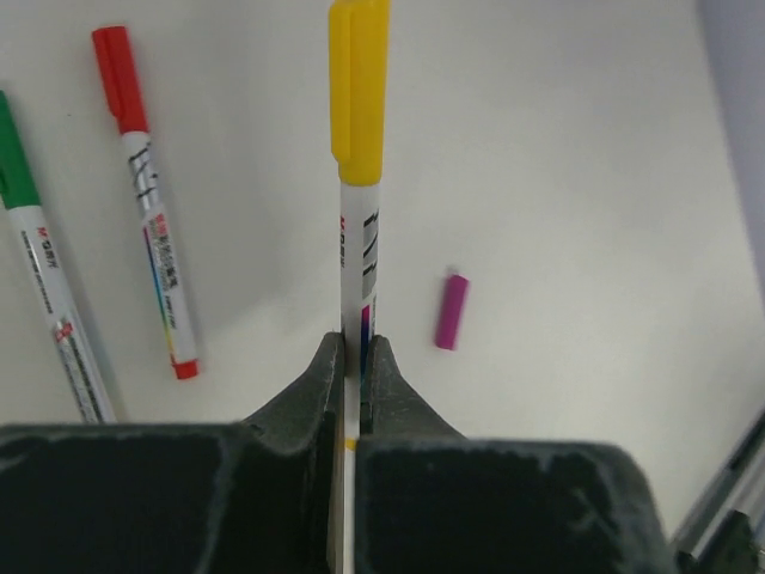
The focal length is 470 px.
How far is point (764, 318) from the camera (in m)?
0.486
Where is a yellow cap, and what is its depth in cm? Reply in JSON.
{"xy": [356, 20], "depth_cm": 9.3}
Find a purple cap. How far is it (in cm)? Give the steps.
Location: (456, 289)
Edge pixels: (444, 348), (458, 275)
Apparent size = sqrt((458 - 444)^2 + (348 - 275)^2) = 74 px
Real size ≈ 4.1 cm
Depth = focal length * real size / apparent size = 470 * 4.1 / 74 = 26.0 cm
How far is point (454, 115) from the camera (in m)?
0.272
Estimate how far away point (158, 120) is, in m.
0.192
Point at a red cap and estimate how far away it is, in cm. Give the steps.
Location: (110, 41)
Edge pixels: (108, 27), (131, 130)
Apparent size = sqrt((131 - 108)^2 + (130 - 27)^2) = 106 px
Real size ≈ 3.8 cm
Depth = focal length * real size / apparent size = 470 * 3.8 / 106 = 16.8 cm
